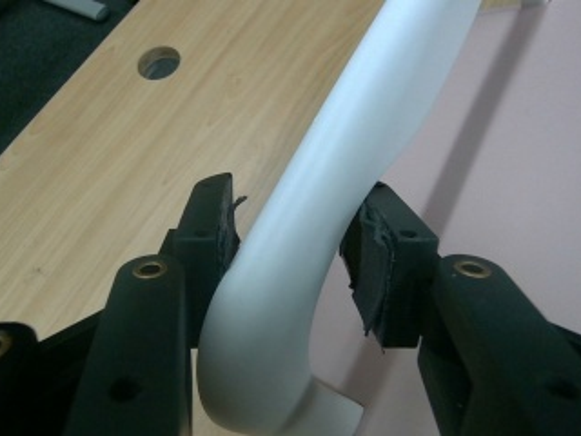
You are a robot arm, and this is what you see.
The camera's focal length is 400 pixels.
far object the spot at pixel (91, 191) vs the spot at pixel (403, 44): The spot at pixel (91, 191)
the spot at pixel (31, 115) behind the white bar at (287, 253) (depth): 117 centimetres
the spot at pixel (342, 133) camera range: 10 centimetres
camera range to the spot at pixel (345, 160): 10 centimetres
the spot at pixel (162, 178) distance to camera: 37 centimetres
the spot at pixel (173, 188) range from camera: 37 centimetres
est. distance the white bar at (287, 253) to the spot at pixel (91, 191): 34 centimetres
